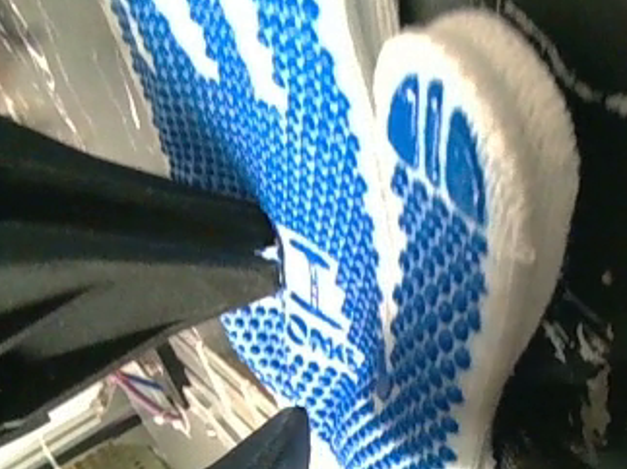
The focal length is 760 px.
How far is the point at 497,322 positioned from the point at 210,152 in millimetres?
96

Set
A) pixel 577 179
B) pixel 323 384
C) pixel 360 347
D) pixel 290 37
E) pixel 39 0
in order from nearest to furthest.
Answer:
pixel 577 179, pixel 290 37, pixel 360 347, pixel 323 384, pixel 39 0

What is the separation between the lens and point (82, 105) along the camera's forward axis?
0.319 metres

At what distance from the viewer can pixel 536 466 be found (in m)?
0.102

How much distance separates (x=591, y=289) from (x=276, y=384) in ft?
0.371

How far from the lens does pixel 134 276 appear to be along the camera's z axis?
6.58 inches

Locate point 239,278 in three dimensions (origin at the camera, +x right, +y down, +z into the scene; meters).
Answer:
(-0.016, 0.010, 0.173)

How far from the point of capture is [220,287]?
0.175 m

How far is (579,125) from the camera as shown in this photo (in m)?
0.092

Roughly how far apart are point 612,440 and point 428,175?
0.056 meters

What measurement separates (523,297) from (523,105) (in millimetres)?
25

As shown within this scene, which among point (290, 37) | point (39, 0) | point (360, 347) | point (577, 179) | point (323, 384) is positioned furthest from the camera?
point (39, 0)

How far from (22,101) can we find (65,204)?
0.920ft

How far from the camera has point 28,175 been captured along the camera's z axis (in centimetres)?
16.9

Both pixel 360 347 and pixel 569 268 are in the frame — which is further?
pixel 360 347

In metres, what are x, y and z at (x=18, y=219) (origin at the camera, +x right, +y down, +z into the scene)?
(-0.064, -0.003, 0.178)

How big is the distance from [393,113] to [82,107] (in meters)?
0.242

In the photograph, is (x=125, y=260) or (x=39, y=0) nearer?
(x=125, y=260)

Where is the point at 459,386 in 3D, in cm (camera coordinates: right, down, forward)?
(2.2, 2.3, 11.4)

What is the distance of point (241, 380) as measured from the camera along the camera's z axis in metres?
0.335

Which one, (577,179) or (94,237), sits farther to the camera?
(94,237)

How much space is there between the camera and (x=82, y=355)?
19.1 cm

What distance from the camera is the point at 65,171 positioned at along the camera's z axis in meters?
0.170
